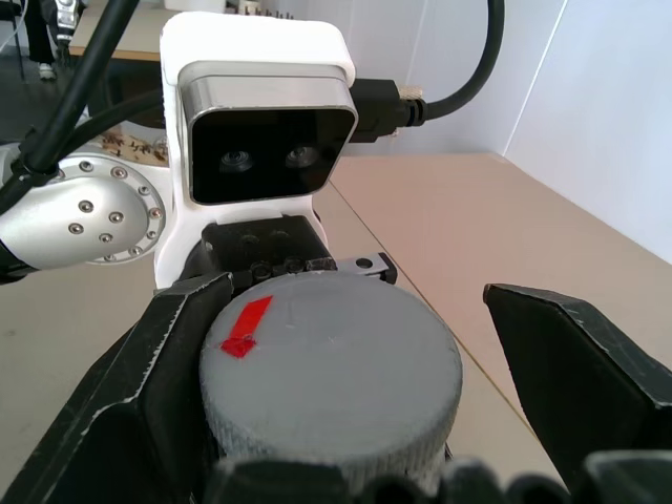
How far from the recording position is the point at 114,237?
18.7 centimetres

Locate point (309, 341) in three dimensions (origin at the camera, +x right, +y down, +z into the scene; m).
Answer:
(-0.004, 0.017, 0.078)

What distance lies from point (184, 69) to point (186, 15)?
0.01 meters

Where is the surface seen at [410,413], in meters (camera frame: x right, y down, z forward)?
(0.013, 0.026, 0.066)

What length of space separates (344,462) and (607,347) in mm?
45

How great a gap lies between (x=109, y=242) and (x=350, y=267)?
117 mm

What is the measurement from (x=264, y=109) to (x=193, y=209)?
0.164ft

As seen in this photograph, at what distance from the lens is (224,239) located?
0.13 meters

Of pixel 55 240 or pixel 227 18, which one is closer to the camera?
pixel 227 18

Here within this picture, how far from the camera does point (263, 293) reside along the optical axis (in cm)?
9.1

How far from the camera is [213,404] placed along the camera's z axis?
2.64 inches

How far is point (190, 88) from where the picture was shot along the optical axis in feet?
0.31

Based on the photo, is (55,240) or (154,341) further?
(55,240)

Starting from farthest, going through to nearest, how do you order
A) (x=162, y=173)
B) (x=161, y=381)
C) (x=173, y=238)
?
1. (x=162, y=173)
2. (x=173, y=238)
3. (x=161, y=381)

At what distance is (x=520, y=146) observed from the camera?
77.4 cm

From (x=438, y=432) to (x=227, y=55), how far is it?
3.53 inches

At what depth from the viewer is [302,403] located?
6.7 centimetres

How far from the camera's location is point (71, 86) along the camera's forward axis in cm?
10.9

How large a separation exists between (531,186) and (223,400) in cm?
79.0

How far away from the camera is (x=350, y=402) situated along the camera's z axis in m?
0.07

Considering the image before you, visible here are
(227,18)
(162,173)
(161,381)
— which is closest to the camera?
(161,381)

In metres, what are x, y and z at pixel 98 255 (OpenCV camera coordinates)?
(-0.108, 0.002, 0.193)

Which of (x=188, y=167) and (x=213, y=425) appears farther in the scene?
(x=188, y=167)
